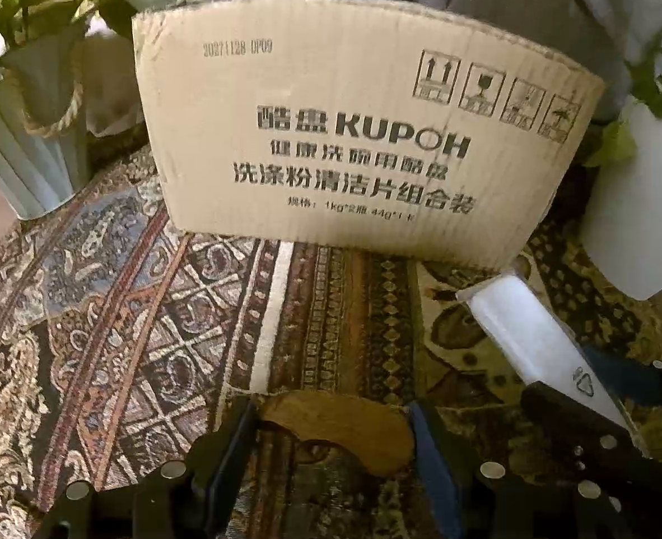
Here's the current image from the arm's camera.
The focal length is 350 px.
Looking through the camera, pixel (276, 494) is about 12 cm away.
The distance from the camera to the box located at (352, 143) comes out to 16 cm.
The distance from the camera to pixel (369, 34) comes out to 12 cm.
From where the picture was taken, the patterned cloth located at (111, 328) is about 17 cm away.
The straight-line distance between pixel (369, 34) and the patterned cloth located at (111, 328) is 20 cm.
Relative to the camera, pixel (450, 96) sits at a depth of 13 cm.
